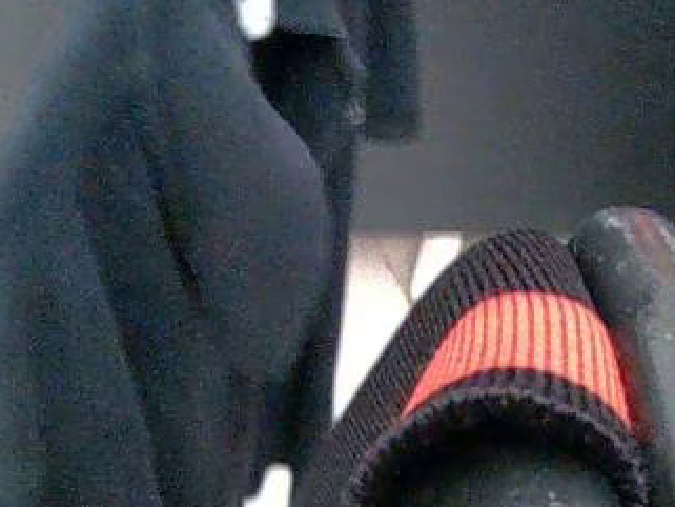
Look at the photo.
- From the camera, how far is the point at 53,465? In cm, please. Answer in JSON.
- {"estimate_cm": 29}
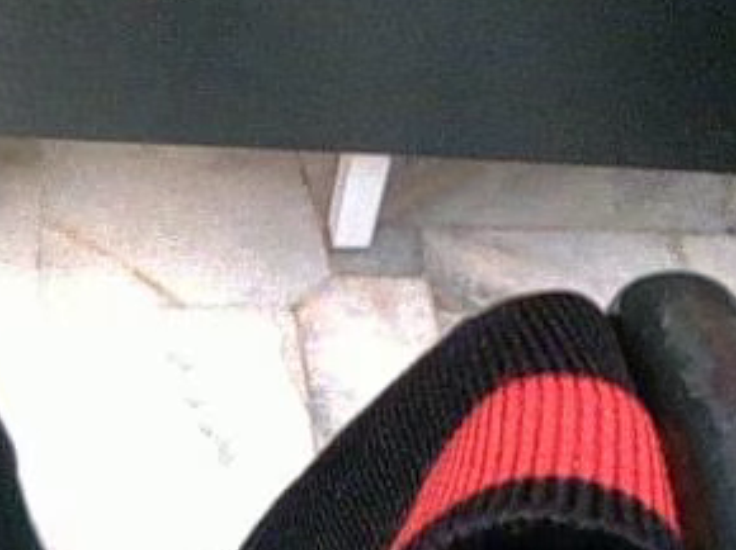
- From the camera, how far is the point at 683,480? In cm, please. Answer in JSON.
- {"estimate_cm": 6}
